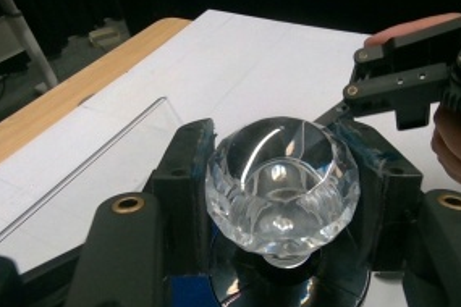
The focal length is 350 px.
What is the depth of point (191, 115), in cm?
37.6
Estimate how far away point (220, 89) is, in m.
0.407
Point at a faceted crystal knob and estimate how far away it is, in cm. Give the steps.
Position in the image: (282, 189)
Opposite edges: (227, 137), (335, 235)
Apparent size = √((335 - 227)² + (235 - 137)²) = 146 px
Actual size ≈ 4.0 cm
Distance from the camera = focal length · actual size / apparent size = 350 · 4.0 / 146 = 9.6 cm
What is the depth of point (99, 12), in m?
2.079
